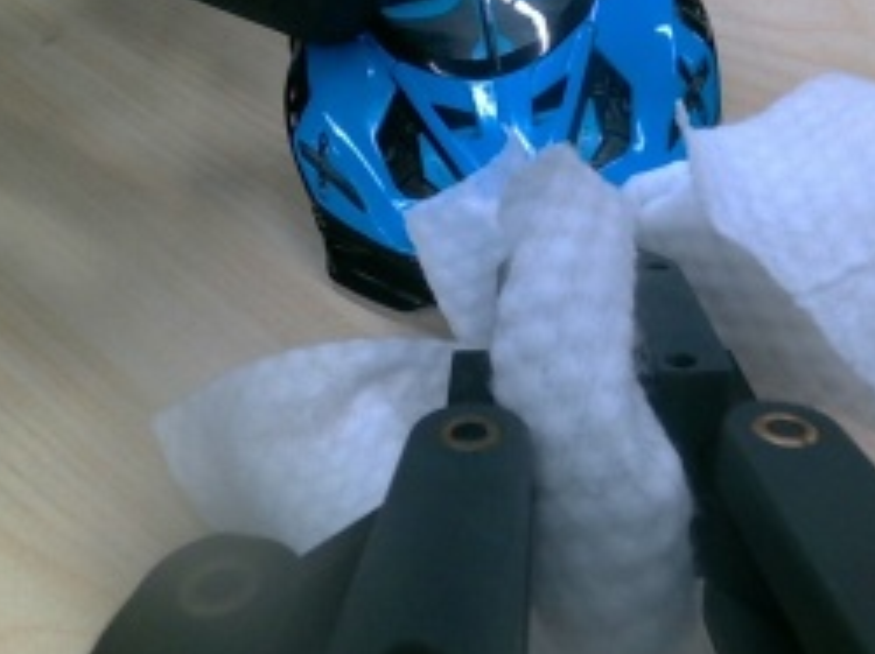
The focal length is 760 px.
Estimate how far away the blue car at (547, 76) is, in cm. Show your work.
Physical size ≈ 6.6 cm
Endpoints: (288, 76), (715, 76)
Apparent size = 715 − 288 = 427 px
Depth = focal length × physical size ÷ apparent size = 760 × 6.6 ÷ 427 = 11.7 cm
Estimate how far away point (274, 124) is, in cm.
14.8
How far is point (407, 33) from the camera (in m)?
0.12
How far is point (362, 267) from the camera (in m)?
0.12
